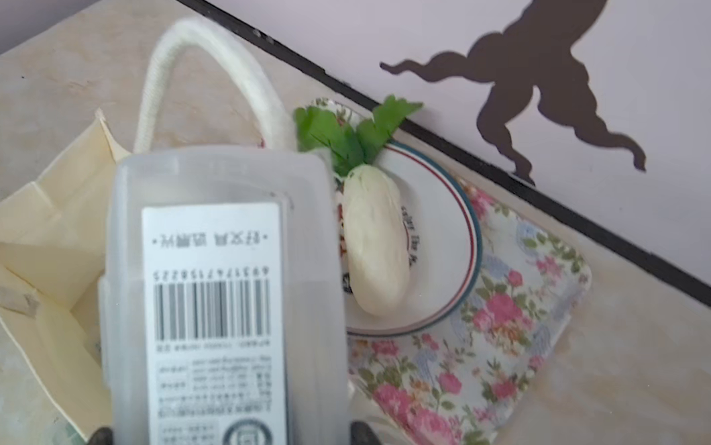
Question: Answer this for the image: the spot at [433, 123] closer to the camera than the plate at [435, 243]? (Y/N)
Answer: N

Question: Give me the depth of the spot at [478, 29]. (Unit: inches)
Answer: Maybe 18.4 in.

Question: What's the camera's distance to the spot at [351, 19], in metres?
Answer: I'd say 0.524 m.

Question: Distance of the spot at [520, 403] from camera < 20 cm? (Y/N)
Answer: N

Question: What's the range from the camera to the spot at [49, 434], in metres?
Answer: It's roughly 0.294 m from the lens.

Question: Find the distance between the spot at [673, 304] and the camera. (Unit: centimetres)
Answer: Depth: 44.8 cm.

